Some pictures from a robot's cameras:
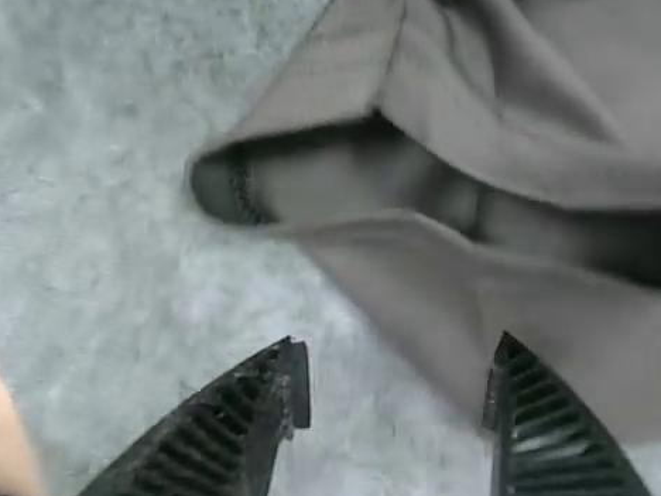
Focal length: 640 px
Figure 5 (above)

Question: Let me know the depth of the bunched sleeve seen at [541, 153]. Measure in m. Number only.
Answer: 0.143

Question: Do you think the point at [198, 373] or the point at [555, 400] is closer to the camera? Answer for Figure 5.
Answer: point at [555, 400]

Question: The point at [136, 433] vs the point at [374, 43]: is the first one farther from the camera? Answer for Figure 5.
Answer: Yes

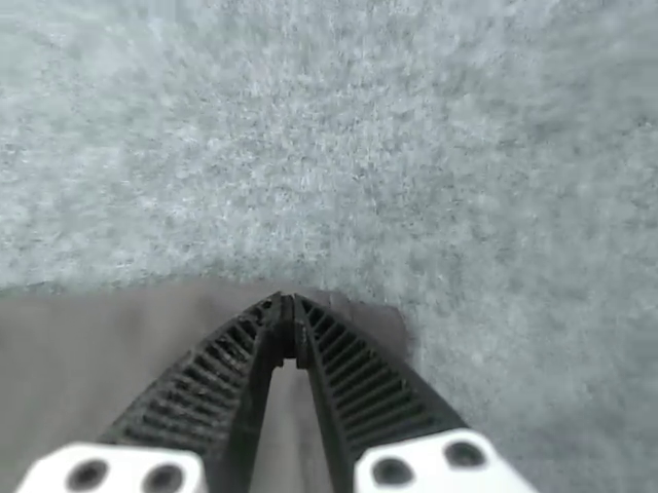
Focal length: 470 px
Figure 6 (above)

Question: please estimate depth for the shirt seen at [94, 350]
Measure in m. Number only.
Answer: 0.159

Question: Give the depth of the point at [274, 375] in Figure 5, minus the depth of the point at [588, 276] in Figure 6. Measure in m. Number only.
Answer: -0.031

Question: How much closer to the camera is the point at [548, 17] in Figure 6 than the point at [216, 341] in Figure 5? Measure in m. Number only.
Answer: 0.031

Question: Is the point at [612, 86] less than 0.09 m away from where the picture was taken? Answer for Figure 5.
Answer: No

